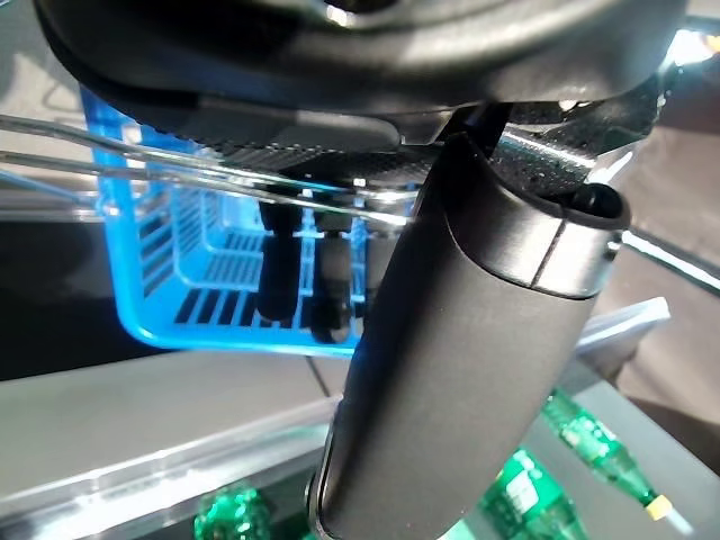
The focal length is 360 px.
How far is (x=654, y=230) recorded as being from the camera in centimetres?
106.2

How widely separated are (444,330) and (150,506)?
345mm

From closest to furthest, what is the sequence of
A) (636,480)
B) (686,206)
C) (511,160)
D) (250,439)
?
1. (511,160)
2. (250,439)
3. (636,480)
4. (686,206)

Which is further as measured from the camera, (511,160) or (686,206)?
(686,206)

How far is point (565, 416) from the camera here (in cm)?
54.1

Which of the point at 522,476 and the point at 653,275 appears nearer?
the point at 522,476

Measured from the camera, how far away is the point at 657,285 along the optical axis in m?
1.08

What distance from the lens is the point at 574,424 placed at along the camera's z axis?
0.53 metres

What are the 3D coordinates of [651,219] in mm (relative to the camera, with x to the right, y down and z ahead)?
(832, -143, 1065)

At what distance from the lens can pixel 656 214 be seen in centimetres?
105.6

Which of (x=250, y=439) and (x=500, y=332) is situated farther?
(x=250, y=439)

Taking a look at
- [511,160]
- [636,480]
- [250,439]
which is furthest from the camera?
[636,480]

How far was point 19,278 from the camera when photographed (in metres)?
0.50

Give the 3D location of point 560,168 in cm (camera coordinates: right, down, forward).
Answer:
(3.3, -1.7, 6.3)

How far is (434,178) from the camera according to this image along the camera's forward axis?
68 mm

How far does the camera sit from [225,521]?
1.026 feet

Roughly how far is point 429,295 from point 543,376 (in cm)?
2.7

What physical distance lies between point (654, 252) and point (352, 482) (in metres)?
1.29

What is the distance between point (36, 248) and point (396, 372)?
61.8cm

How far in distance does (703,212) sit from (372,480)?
4.227 ft

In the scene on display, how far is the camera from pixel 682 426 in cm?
106.4

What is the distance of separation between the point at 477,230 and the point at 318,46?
3.6 centimetres

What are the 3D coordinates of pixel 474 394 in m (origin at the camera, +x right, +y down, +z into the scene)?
(0.020, 0.024, 0.070)
